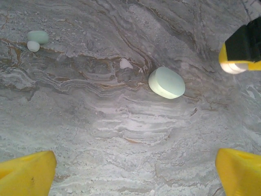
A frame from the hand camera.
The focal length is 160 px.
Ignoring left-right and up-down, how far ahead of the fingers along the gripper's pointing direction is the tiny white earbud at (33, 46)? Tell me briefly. 11.4 cm more.
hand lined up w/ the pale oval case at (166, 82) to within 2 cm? Nope
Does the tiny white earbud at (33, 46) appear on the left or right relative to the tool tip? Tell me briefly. My answer: left.
